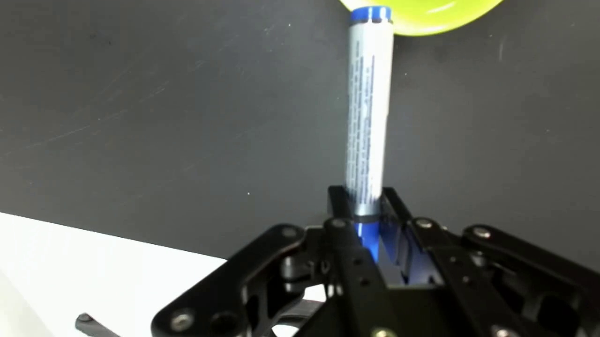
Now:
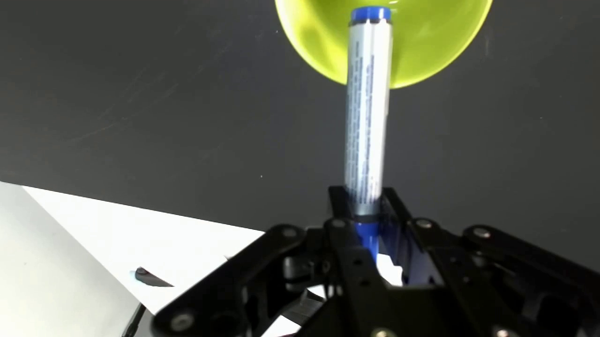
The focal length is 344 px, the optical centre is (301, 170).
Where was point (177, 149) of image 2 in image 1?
[156, 159]
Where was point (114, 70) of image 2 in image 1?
[99, 62]
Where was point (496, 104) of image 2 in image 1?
[504, 114]
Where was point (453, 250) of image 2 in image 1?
on the gripper
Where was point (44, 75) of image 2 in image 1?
[14, 65]
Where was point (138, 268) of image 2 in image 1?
[81, 315]
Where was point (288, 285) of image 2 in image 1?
on the gripper
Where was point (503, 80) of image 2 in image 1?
[513, 88]
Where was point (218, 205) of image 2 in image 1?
[193, 230]
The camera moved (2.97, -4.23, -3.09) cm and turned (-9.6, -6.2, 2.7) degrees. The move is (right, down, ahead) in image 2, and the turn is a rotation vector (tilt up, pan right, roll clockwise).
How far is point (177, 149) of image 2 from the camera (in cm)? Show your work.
In image 1: (156, 159)
Lens distortion: small
Without the rotation = (156, 159) rotated by (9.6, 6.2, -2.7) degrees = (194, 108)
Disparity in y = 108 - 149 = -41 px
Pixels from centre = 108 - 170 = -62 px
Depth = (focal length * move down - pixels from centre * move ahead) / disparity = (344 * (-4.23) - (-62) * (-3.09)) / (-41) = (-1455.12 - 191.58) / (-41) = -1646.7 / (-41) = 40.2 cm
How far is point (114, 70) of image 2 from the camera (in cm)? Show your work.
In image 1: (99, 62)
Lens distortion: small
Without the rotation = (99, 62) rotated by (9.6, 6.2, -2.7) degrees = (129, 12)
Disparity in y = 12 - 70 = -58 px
Pixels from centre = 12 - 170 = -158 px
Depth = (focal length * move down - pixels from centre * move ahead) / disparity = (344 * (-4.23) - (-158) * (-3.09)) / (-58) = (-1455.12 - 488.22) / (-58) = -1943.34 / (-58) = 33.5 cm
